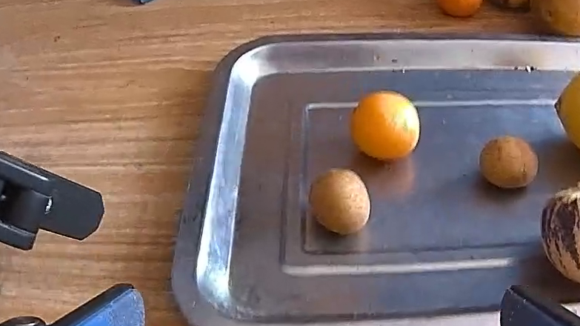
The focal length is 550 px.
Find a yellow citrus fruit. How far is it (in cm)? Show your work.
Pixel: (383, 124)
Opposite edges: (350, 125), (419, 125)
Apparent size = 419 − 350 = 69 px
Actual size ≈ 3.5 cm
Distance from the camera = focal length × actual size / apparent size = 550 × 3.5 / 69 = 27.9 cm
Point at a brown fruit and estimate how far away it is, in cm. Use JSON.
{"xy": [572, 1], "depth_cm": 33.0}
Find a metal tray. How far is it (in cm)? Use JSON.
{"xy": [260, 278], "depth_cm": 23.9}
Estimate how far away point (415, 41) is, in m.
0.336
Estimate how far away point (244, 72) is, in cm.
32.9
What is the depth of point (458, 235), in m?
0.252
